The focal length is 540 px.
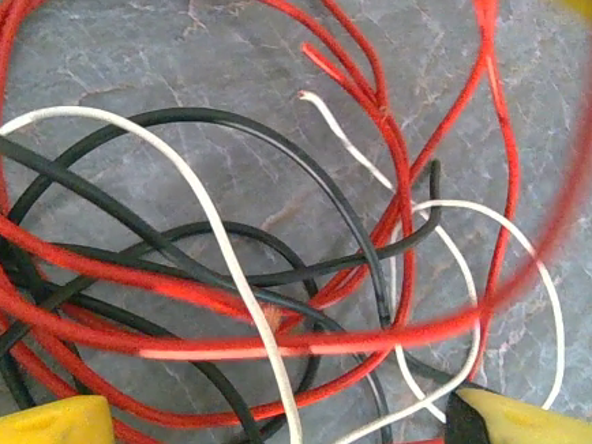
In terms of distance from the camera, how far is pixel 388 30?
0.204m

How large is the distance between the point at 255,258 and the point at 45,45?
3.22 inches

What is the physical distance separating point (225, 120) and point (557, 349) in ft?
0.509

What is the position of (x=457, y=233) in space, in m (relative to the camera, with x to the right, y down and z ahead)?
(0.058, 0.004, 0.197)

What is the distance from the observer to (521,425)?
78 millimetres

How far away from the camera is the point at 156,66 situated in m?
0.154

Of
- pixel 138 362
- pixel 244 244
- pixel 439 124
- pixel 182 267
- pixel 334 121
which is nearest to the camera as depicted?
pixel 182 267

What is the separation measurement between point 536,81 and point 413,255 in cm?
11.9

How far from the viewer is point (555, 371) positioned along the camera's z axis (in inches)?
8.09

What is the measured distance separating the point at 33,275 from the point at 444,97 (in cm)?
16.0

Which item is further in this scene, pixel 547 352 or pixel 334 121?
pixel 547 352

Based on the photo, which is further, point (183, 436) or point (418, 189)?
point (418, 189)

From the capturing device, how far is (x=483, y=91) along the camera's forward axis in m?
0.222

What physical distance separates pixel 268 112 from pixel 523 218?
0.373ft

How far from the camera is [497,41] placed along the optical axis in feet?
0.767

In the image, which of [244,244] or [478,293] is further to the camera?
[478,293]

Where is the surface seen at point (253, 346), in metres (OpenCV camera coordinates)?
(-0.010, 0.028, 0.122)

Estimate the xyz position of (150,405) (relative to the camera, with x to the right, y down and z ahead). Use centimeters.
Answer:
(-3.7, 4.6, 13.3)

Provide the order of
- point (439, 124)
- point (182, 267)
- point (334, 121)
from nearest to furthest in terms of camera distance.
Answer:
point (182, 267) < point (334, 121) < point (439, 124)

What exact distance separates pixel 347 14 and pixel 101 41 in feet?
0.298

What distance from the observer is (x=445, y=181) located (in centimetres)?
20.0

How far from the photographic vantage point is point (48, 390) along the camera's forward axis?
0.404 ft

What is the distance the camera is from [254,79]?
17.0cm
